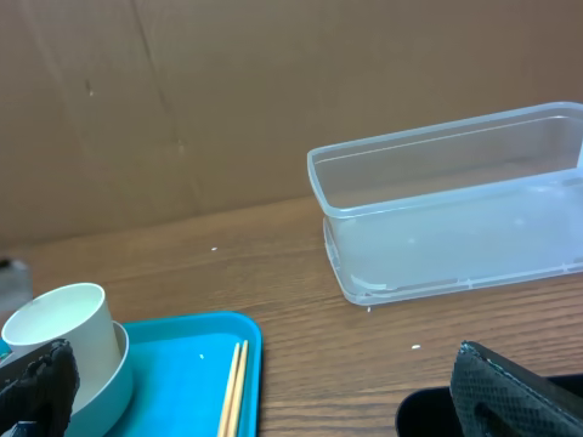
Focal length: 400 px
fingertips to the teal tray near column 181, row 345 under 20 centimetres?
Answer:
no
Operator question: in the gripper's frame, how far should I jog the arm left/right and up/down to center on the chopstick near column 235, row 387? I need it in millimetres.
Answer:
left 23 / down 182
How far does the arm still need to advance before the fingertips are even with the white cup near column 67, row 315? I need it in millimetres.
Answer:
178
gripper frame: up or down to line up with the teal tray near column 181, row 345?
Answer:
down
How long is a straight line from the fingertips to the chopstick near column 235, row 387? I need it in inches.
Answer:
9.5
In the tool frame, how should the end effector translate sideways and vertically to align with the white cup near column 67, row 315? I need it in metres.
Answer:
left 0.156 / down 0.129
